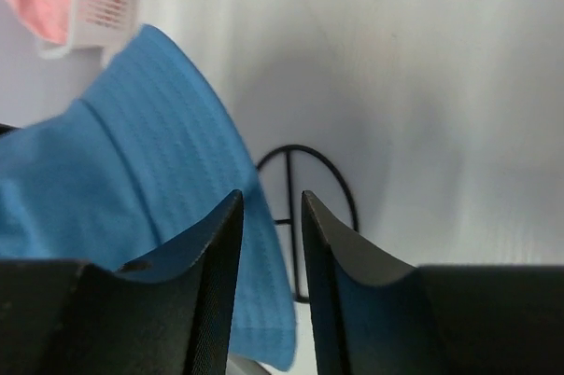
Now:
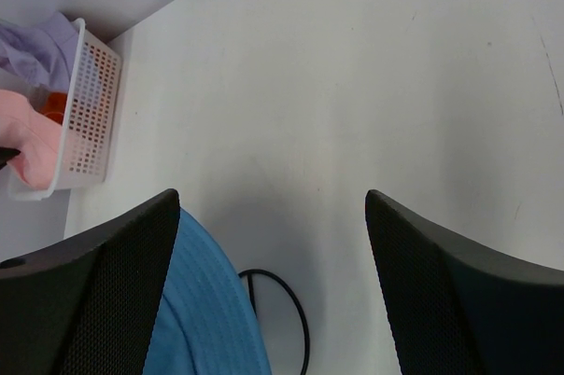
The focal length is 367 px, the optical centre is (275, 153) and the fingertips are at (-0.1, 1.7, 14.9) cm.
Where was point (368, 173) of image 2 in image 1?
[479, 8]
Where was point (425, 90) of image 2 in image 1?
out of view
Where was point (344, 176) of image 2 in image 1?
[434, 14]
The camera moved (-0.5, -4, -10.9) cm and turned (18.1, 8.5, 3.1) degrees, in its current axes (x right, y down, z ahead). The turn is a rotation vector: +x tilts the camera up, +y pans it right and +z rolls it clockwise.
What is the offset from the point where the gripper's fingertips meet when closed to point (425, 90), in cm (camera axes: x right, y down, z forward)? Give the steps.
In image 1: out of view, so can't triangulate
Depth ≈ 34.4 cm
Right of the camera = (x - centre x) · depth / focal length = (425 - 275) · 34.4 / 367 = 14.1 cm
Down from the camera = (y - centre y) · depth / focal length = (90 - 153) · 34.4 / 367 = -5.9 cm
From the fingertips = (right, down, depth) - fingertips = (14.1, -5.9, 34.4) - (-0.1, 1.7, 14.9) = (14.2, -7.6, 19.5) cm
Between the fingers? no
